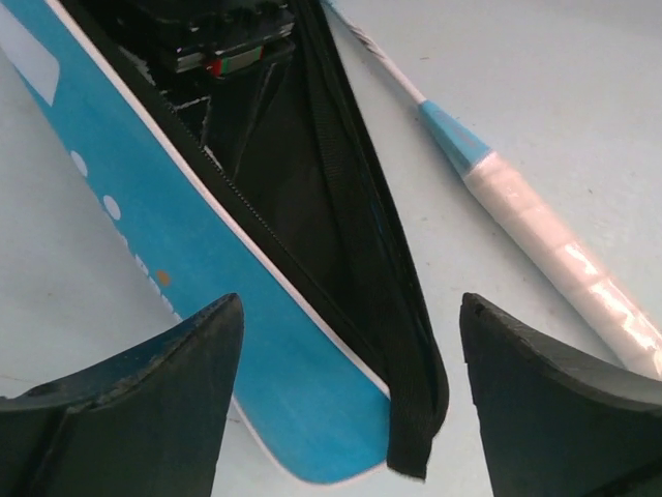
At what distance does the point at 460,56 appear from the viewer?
10.56 inches

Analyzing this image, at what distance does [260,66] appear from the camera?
21.4 cm

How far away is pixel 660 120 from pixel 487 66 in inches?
4.23

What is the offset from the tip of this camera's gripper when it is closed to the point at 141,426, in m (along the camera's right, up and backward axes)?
(-0.041, -0.013, 0.068)

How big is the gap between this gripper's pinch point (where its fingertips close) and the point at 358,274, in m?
0.101

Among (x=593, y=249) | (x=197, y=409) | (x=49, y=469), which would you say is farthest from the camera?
(x=593, y=249)

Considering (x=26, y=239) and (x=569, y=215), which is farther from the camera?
(x=26, y=239)

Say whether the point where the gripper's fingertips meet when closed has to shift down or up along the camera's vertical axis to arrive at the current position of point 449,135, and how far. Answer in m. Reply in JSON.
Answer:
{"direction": "up", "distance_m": 0.082}

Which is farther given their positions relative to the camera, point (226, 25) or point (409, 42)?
point (409, 42)

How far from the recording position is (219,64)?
0.189 metres

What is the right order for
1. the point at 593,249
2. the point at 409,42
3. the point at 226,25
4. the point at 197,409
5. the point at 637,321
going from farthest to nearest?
the point at 409,42
the point at 593,249
the point at 637,321
the point at 226,25
the point at 197,409

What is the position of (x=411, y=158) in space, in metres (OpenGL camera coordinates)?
(0.049, 0.054, -0.265)

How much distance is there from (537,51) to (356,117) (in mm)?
119

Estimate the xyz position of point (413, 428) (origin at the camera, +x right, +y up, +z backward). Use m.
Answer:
(0.033, -0.073, -0.177)

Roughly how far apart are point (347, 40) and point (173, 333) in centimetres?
22.9

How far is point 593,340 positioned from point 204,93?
242 mm

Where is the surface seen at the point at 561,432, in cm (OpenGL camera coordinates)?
(4.0, -3.2, -7.5)

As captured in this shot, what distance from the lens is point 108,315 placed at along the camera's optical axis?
275 mm

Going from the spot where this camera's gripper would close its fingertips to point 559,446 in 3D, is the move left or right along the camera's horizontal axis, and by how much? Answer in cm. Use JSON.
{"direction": "right", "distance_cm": 3.3}

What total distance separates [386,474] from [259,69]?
22.6cm

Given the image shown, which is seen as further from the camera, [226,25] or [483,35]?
[483,35]

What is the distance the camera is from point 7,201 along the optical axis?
0.948 ft

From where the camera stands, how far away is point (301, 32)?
273 mm

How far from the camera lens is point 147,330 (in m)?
0.271

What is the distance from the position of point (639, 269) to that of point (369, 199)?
0.162 m

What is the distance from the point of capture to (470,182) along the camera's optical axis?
24.5 cm

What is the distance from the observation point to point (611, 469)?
0.060 meters
